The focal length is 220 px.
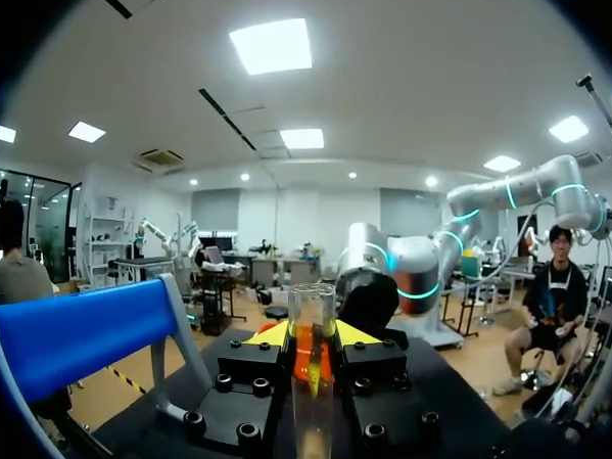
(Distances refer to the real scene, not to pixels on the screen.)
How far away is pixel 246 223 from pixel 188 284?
3.05 metres

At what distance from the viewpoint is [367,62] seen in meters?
1.46

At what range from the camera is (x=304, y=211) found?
5.29m

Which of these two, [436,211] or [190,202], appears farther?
[190,202]

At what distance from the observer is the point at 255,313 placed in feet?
9.98

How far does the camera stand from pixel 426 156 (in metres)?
3.27

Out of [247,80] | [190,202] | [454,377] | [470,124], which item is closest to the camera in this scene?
[454,377]

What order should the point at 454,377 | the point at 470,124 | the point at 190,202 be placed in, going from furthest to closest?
the point at 190,202, the point at 470,124, the point at 454,377

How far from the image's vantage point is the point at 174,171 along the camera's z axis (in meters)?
3.98

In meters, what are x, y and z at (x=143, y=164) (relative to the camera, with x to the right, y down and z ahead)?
(-3.290, -1.380, 3.356)

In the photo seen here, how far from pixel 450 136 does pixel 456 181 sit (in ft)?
6.58

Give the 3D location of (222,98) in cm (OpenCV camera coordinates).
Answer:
(-94.1, -148.2, 199.1)

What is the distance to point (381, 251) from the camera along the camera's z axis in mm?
400

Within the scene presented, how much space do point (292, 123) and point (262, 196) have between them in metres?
2.97

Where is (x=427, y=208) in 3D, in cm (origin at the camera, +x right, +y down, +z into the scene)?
(319.4, -60.4, 508.3)

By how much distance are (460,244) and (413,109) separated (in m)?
2.32

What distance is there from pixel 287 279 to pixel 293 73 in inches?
129.44

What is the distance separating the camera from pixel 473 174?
11.322 ft

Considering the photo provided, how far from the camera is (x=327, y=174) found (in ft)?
14.61

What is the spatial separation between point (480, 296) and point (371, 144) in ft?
11.48

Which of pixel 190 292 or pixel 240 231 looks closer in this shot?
pixel 190 292

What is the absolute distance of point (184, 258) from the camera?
2615 mm
